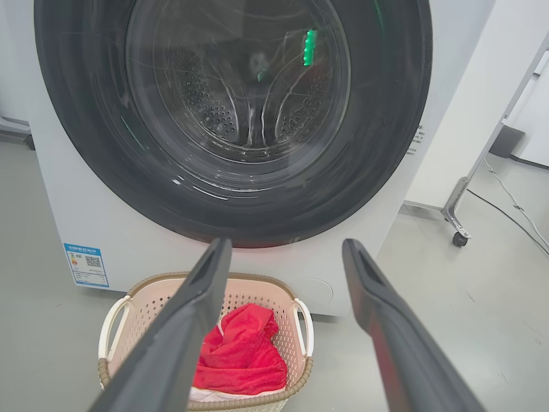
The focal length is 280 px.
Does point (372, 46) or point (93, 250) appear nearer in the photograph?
point (372, 46)

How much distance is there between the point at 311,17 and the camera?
312 millimetres

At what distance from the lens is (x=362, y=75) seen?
30.8 cm

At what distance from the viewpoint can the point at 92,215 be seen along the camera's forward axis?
43.1 centimetres

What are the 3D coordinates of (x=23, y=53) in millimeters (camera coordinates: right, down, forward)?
(-279, -169, 318)

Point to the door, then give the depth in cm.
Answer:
(86, 142), 34.1 cm

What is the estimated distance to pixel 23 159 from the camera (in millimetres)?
827

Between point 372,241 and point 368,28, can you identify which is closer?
point 368,28

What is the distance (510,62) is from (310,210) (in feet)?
2.849

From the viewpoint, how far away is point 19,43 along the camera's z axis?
313 millimetres

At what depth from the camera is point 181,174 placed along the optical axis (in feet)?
1.272

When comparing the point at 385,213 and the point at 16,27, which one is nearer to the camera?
the point at 16,27

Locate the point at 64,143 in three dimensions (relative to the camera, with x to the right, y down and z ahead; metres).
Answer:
(-0.267, -0.080, 0.370)

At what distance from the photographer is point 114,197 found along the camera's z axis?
0.409m

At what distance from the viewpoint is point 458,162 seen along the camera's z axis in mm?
928

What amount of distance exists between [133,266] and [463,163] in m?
1.029

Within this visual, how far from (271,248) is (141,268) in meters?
0.227

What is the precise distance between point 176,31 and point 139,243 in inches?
12.12
